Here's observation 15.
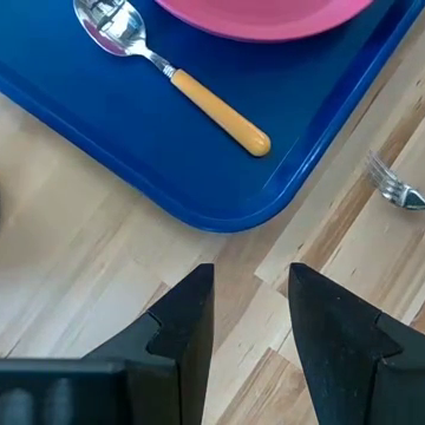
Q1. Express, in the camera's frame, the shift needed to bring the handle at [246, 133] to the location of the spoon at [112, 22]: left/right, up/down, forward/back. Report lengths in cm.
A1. left by 10.6, up by 8.6 and back by 1.1

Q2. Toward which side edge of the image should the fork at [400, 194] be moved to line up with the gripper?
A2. left

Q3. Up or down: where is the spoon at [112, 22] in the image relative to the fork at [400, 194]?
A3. up

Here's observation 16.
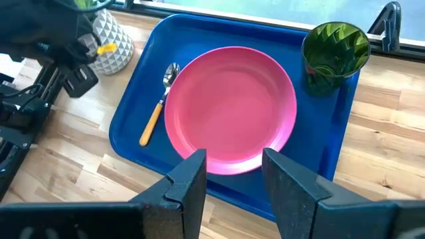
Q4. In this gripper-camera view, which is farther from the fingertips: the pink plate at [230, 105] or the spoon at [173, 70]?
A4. spoon

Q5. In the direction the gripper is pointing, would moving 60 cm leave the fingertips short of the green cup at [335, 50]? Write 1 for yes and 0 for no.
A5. 0

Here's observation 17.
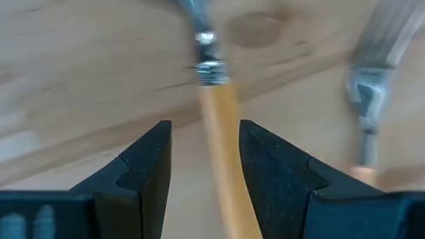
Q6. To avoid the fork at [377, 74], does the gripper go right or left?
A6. left

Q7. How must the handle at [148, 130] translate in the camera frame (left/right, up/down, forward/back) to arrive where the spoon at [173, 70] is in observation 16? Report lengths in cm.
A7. right by 5.2, up by 13.3 and forward by 1.2

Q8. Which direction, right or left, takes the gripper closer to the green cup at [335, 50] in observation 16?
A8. right

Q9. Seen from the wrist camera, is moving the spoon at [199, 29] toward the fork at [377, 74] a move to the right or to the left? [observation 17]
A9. right

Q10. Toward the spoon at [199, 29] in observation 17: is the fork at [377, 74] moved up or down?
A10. up

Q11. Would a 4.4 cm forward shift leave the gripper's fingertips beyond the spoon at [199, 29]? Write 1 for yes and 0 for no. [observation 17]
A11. 1

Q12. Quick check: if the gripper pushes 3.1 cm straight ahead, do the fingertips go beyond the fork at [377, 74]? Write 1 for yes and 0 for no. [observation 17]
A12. 0

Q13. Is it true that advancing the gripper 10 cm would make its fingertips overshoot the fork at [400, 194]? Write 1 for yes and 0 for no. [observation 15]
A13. 0

